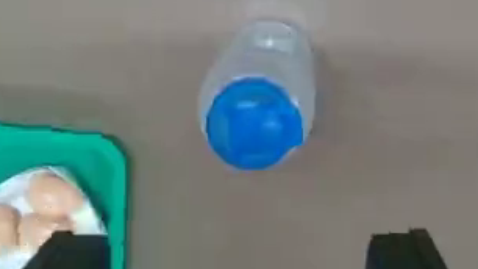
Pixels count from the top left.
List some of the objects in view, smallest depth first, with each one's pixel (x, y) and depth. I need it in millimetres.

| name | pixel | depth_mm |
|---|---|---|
| clear bottle with blue cap | [256, 102] | 408 |
| brown egg | [50, 194] | 660 |
| brown egg | [35, 229] | 671 |

